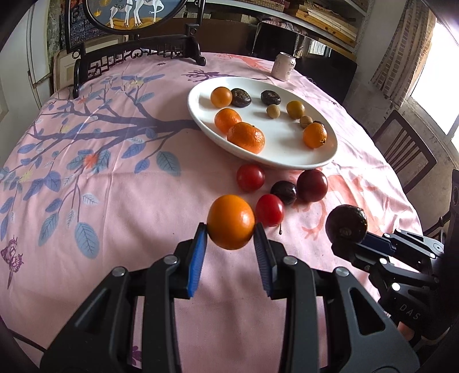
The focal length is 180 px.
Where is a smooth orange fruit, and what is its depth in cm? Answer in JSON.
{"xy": [230, 218], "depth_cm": 11.1}
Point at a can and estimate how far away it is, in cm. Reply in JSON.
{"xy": [284, 64], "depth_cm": 43.4}
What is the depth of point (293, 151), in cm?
24.9
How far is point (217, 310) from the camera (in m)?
0.118
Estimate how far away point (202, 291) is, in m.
0.126
